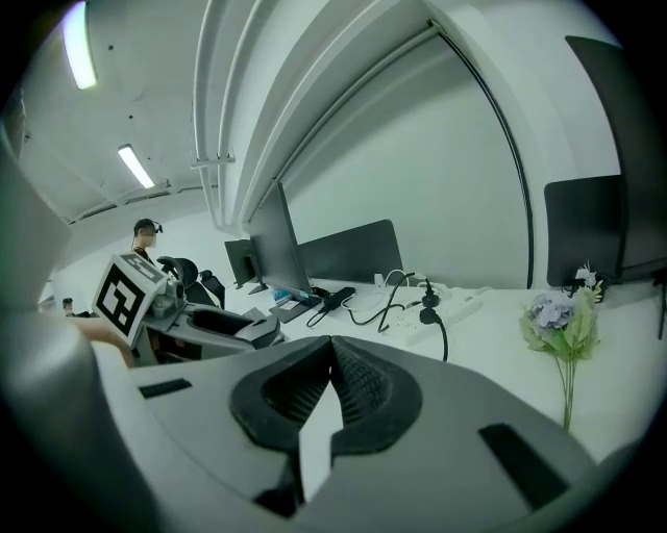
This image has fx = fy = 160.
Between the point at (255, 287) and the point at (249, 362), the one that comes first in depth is the point at (249, 362).
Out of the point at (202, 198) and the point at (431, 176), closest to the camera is the point at (431, 176).
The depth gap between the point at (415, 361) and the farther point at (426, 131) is 40.6 cm.
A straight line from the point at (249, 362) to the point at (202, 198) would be 450.7 cm long.
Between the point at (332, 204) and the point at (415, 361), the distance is 107.4 cm.
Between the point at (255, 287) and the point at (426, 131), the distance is 154.2 cm.
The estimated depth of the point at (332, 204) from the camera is 104.4 cm.
